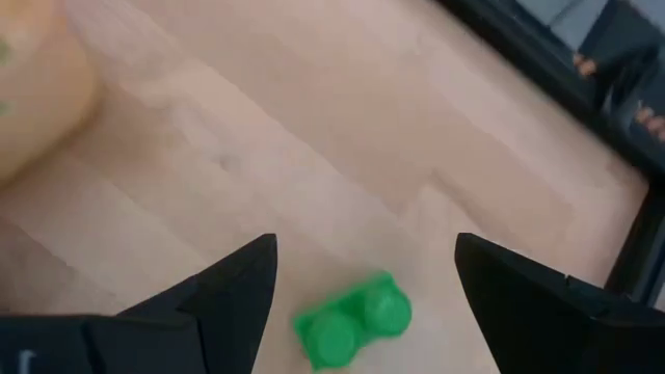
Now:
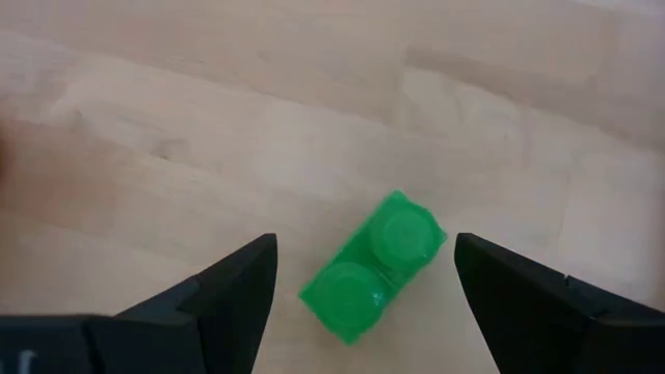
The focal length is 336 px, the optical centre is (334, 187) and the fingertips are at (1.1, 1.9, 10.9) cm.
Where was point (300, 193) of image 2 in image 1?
[316, 242]
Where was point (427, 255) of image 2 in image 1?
[398, 330]
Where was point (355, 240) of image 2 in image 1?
[351, 298]
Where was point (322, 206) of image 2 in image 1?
[330, 260]
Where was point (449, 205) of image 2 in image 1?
[424, 297]
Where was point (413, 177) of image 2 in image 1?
[402, 263]
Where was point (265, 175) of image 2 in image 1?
[294, 216]
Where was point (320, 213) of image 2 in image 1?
[326, 263]
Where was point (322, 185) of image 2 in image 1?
[333, 240]
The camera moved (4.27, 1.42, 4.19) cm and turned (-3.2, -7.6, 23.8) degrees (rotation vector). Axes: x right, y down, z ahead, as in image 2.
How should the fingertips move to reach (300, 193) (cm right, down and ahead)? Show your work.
In image 1: (316, 242)
Lens distortion: small
With the camera's turn undone = (316, 242) rotated by (3.2, 7.6, -23.8) degrees = (379, 217)
Shift in x = 379 - 300 = 79 px
Pixels from centre = 379 - 334 = 45 px
Depth = (focal length * move right - pixels from centre * move ahead) / shift = (336 * 4.27 - 45 * 4.19) / 79 = (1434.72 - 188.55) / 79 = 1246.17 / 79 = 15.8 cm
Right of the camera = (x - centre x) * depth / focal length = (300 - 334) * 15.8 / 336 = -1.6 cm
Down from the camera = (y - centre y) * depth / focal length = (193 - 187) * 15.8 / 336 = 0.3 cm
From the fingertips = (right, down, depth) - fingertips = (-1.6, 0.3, 15.8) - (1.1, 1.9, 10.9) = (-2.7, -1.6, 4.9) cm
If I closed now, would that point be between the fingertips? no
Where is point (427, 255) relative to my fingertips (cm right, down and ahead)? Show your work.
In image 1: (398, 330)
Lens distortion: small
With the camera's turn undone = (398, 330) rotated by (3.2, 7.6, -23.8) degrees = (493, 267)
Shift in x = 493 - 427 = 66 px
Pixels from centre = 493 - 334 = 159 px
Depth = (focal length * move right - pixels from centre * move ahead) / shift = (336 * 4.27 - 159 * 4.19) / 66 = (1434.72 - 666.21) / 66 = 768.51 / 66 = 11.6 cm
Right of the camera = (x - centre x) * depth / focal length = (427 - 334) * 11.6 / 336 = 3.2 cm
Down from the camera = (y - centre y) * depth / focal length = (255 - 187) * 11.6 / 336 = 2.3 cm
From the fingertips = (right, down, depth) - fingertips = (3.2, 2.3, 11.6) - (1.1, 1.9, 10.9) = (2.1, 0.4, 0.7) cm
If I closed now, would that point be between the fingertips? maybe
